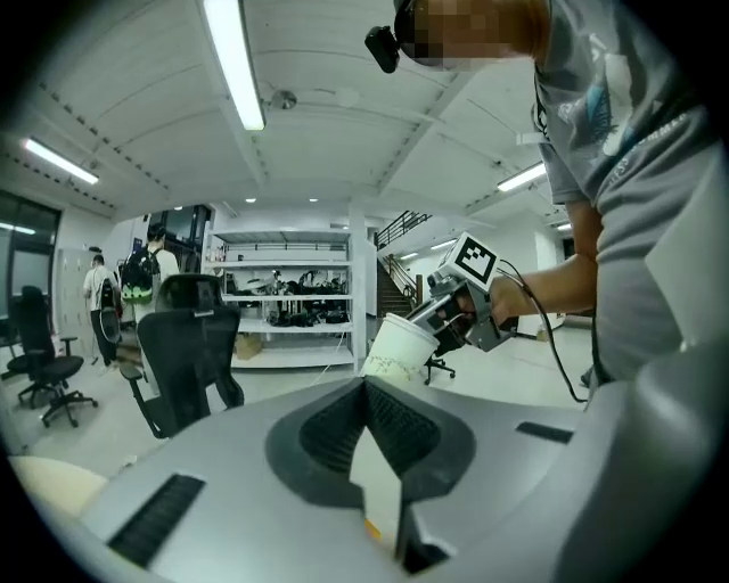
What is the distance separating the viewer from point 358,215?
280.3cm

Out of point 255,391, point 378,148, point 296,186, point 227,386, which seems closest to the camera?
point 227,386

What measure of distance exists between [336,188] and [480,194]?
2.77 metres

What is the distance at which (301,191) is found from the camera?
2.59 m

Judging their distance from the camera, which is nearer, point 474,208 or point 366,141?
point 366,141

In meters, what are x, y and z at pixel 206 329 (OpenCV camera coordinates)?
(-0.696, 0.170, 0.595)

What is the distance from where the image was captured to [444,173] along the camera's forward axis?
233.8cm

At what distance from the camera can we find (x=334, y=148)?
1903 millimetres

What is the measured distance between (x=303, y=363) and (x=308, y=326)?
499mm

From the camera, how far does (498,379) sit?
1.68 m

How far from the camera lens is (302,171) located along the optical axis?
7.644 ft

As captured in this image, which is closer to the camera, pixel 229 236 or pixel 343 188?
pixel 229 236

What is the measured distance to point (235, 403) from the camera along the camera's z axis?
72.2 centimetres

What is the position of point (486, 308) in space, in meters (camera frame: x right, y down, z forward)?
(0.168, 0.023, 0.205)

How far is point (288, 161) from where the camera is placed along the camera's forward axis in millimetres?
2046

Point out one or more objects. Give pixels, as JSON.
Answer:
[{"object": "flat white scrap", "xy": [379, 484]}]

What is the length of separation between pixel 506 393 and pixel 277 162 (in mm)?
4180

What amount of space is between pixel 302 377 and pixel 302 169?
3.05m
